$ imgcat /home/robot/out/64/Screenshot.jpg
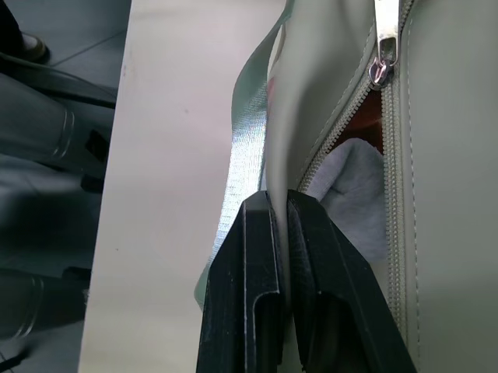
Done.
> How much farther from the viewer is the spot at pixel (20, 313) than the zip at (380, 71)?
30.1 centimetres more distance.
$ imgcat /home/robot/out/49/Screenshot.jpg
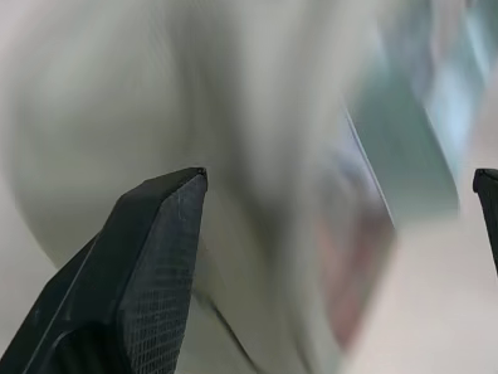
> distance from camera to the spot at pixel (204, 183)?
Roughly 10.5 centimetres.
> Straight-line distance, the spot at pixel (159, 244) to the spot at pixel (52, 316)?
roughly 1.7 centimetres
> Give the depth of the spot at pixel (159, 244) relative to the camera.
Close to 7.5 centimetres.
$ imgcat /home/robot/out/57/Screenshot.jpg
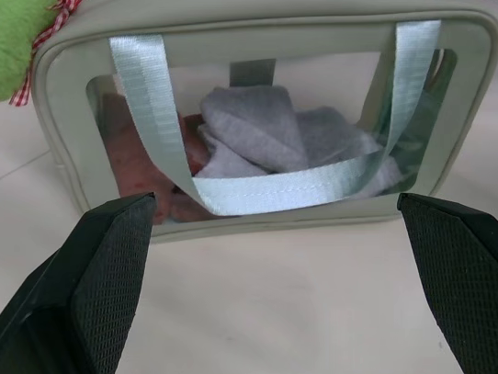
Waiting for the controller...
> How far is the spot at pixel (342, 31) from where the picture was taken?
The spot at pixel (342, 31) sits about 17.7 centimetres away.
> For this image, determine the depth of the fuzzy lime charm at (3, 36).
That's 14.8 centimetres.
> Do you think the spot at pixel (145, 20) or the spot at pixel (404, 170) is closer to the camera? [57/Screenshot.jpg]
That's the spot at pixel (145, 20).
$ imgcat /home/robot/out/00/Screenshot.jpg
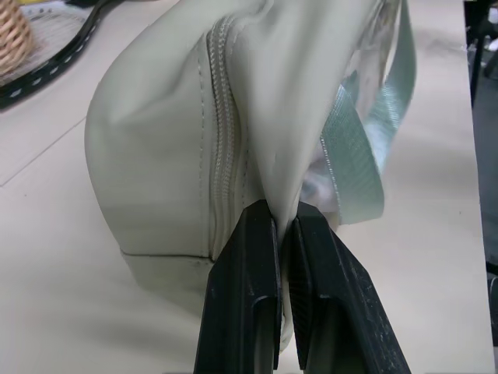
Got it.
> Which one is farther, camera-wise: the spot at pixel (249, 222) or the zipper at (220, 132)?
The zipper at (220, 132) is the more distant one.
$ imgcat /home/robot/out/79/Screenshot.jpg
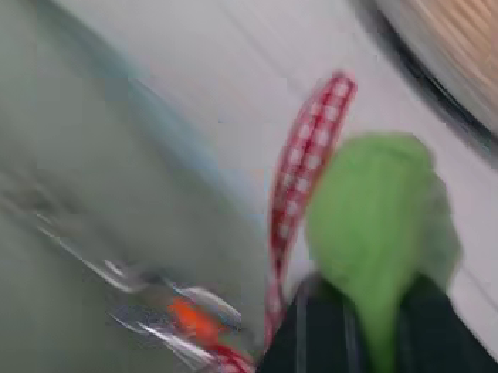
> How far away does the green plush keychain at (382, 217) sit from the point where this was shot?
The depth is 8.0 centimetres.
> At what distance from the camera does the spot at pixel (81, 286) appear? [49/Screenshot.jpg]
Maybe 6.6 centimetres.
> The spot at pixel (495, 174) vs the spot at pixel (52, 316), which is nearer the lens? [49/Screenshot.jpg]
The nearer one is the spot at pixel (52, 316).
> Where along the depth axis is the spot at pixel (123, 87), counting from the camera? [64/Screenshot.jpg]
24.1 centimetres or so.
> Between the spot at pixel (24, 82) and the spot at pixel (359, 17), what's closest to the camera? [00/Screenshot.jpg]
I'd say the spot at pixel (359, 17).
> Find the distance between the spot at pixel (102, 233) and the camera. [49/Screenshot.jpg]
It's about 7.4 centimetres away.
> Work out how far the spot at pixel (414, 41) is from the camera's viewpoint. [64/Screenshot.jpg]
Looks like 9.7 centimetres.
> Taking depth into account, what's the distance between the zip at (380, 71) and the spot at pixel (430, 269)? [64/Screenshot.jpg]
5.8 centimetres
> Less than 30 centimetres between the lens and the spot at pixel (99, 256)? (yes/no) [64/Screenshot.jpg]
Yes
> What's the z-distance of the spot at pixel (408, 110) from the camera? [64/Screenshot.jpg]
I'd say 9.1 centimetres.
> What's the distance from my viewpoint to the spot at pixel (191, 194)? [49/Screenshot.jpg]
It's 9.5 centimetres away.
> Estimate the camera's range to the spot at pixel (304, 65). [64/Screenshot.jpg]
Close to 9.1 centimetres.
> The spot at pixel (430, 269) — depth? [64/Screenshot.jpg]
Its depth is about 8.3 centimetres.
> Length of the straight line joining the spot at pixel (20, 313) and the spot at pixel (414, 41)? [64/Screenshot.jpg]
Approximately 49.8 centimetres.
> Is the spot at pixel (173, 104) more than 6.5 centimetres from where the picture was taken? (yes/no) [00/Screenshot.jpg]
Yes
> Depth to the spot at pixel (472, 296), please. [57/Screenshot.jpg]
Roughly 7.1 centimetres from the viewpoint.
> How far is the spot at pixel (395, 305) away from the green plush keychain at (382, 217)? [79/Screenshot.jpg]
About 1.3 centimetres.
